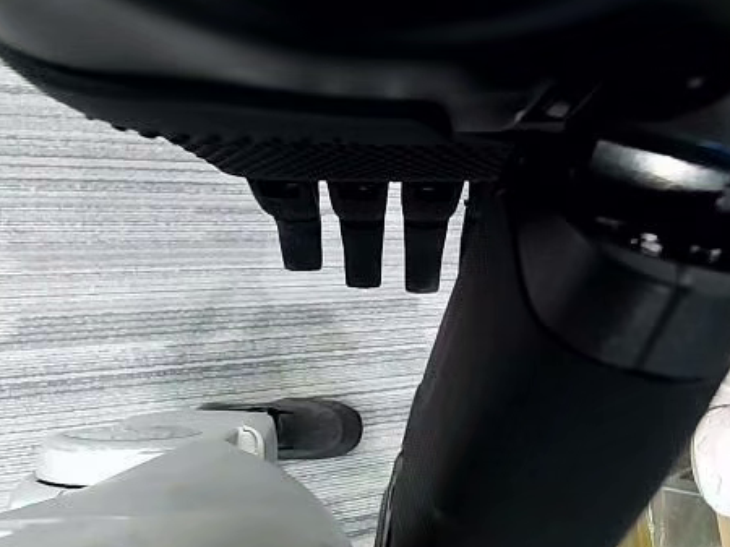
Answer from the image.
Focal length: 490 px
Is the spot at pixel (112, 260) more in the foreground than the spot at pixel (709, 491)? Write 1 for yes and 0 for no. 0
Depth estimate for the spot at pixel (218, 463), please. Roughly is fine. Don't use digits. Seven inches.
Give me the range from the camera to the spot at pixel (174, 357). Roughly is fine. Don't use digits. Twenty-one inches.
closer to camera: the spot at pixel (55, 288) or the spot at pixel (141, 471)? The spot at pixel (141, 471).
